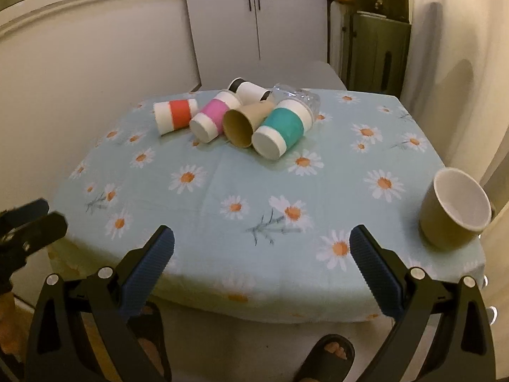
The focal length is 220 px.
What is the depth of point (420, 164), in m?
0.306
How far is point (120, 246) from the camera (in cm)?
24.1
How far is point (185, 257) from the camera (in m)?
0.231
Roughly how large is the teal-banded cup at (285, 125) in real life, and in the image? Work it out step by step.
Actual span: about 11.0 cm
Endpoints: (261, 155), (304, 104)
Apparent span = sqrt((304 - 261)^2 + (155 - 104)^2) = 67 px
